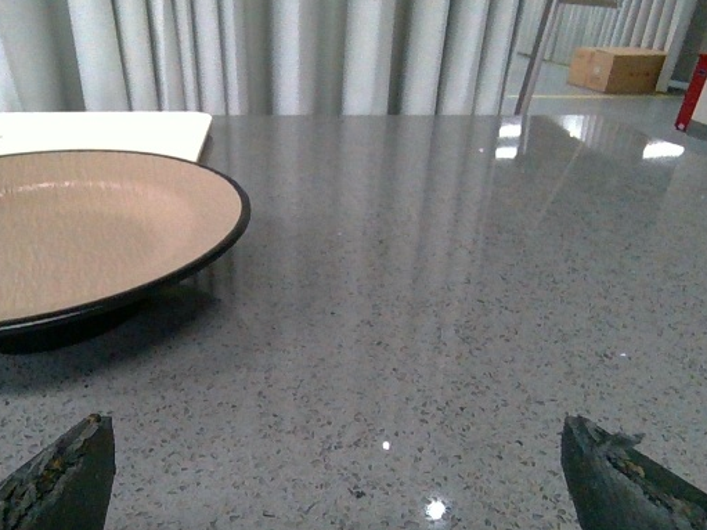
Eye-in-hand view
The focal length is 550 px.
<question>find the forward offset of the beige plate at (x=2, y=245) from the fingertips along the tool axis
A rough figure will do.</question>
<answer>~9 inches</answer>
<question>do i go right to grab the beige plate at (x=2, y=245)? Write 1 for yes and 0 for no.</question>
<answer>0</answer>
